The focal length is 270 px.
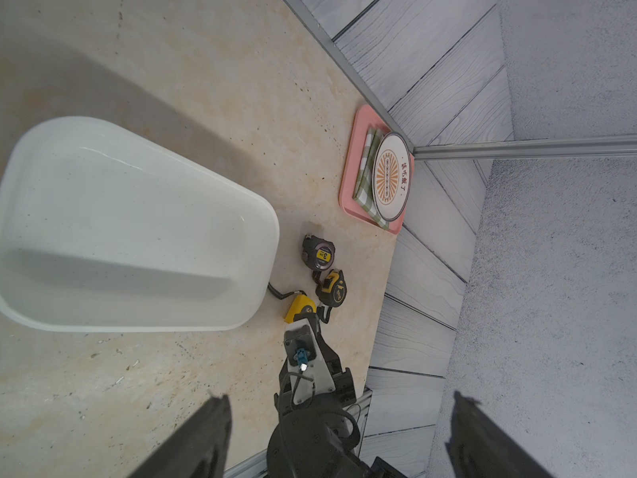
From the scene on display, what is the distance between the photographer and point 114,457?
31.9 centimetres

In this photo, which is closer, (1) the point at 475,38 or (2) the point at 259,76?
(2) the point at 259,76

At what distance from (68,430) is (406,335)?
0.721 metres

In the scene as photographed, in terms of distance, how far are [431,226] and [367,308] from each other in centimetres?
29.4

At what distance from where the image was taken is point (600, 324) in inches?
20.59

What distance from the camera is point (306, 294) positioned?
54.3 centimetres

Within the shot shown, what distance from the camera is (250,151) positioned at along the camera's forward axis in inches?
15.95

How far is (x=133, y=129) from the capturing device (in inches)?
11.68

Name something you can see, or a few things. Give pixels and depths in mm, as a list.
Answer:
- white storage box (124,223): 299 mm

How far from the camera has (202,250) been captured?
36.8 centimetres

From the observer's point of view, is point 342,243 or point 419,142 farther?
point 419,142

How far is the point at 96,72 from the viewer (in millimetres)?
271

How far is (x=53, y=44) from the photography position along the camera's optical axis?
24.9 centimetres

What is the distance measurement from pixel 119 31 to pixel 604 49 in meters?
0.647

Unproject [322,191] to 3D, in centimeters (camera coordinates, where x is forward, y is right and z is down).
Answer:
(53.6, 1.0, -8.7)

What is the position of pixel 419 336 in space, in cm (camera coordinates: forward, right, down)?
(74.7, 29.3, 26.5)

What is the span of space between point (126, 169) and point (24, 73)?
0.297ft

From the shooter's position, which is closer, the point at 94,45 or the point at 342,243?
the point at 94,45
